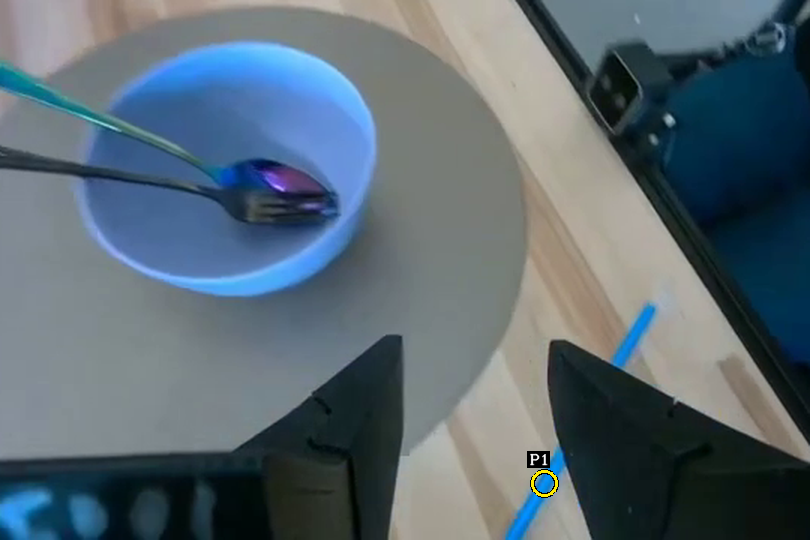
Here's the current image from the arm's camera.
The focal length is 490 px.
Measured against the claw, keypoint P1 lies right.
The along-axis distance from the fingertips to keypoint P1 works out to 12 centimeters.
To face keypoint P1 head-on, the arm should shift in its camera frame down.
